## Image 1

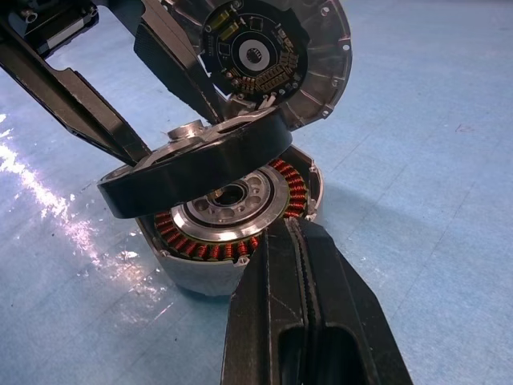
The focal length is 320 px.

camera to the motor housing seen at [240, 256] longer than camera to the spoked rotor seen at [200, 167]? yes
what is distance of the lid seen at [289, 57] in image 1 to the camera ~15.6 cm
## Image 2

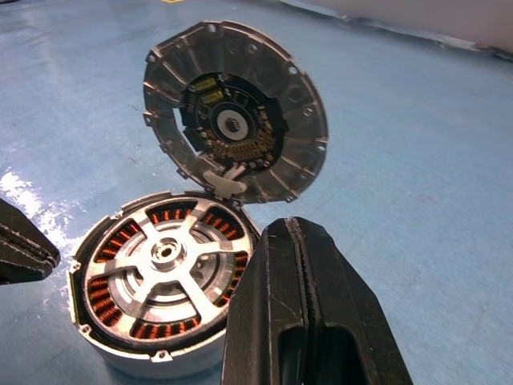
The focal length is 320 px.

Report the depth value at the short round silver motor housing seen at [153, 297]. ~14.5 cm
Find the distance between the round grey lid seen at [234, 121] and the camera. ~15.3 cm
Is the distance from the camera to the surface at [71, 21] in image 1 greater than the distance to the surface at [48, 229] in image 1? no
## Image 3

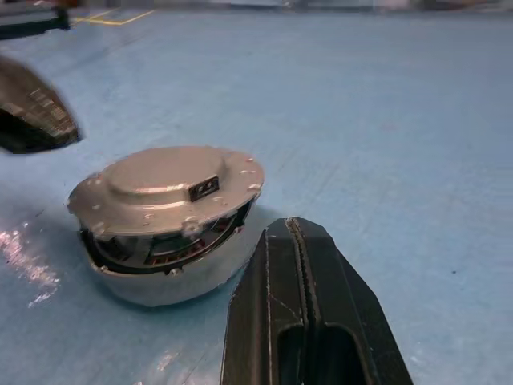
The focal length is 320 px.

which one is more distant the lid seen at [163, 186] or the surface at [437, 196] the surface at [437, 196]
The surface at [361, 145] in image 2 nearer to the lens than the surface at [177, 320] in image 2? no
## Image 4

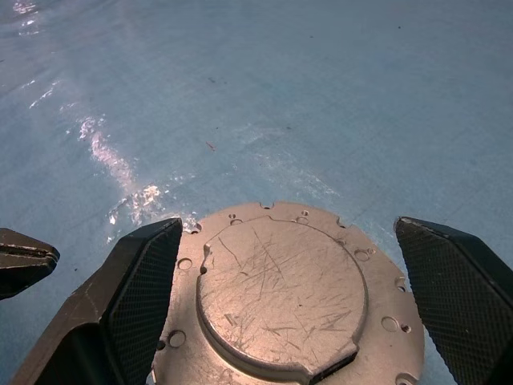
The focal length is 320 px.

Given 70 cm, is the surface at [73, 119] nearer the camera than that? yes
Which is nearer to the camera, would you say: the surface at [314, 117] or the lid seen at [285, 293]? the lid seen at [285, 293]
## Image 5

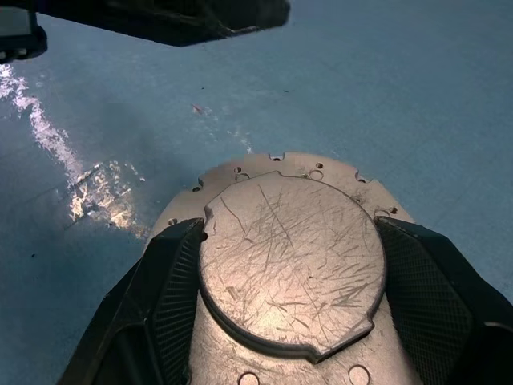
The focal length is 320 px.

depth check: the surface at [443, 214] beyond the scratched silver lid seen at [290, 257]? yes
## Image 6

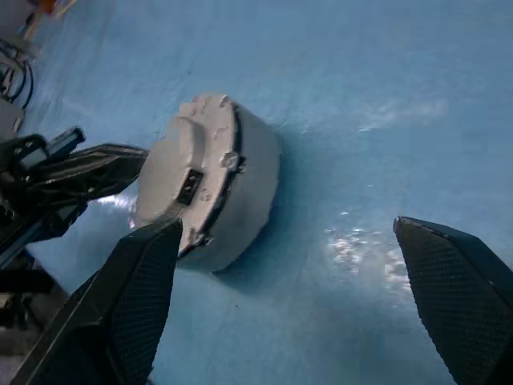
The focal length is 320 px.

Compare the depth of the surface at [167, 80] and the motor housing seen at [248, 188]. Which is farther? the surface at [167, 80]
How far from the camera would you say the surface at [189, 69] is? ~31.3 cm
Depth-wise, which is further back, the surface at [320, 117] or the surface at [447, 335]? the surface at [320, 117]
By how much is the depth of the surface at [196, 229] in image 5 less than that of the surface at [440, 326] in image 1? 5.2 cm
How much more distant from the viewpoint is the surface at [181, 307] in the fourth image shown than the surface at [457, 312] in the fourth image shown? ~2.2 cm
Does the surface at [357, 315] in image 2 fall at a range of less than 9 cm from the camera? yes
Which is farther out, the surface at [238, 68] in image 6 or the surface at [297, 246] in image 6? the surface at [238, 68] in image 6
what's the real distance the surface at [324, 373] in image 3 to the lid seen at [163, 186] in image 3 ~10.4 cm
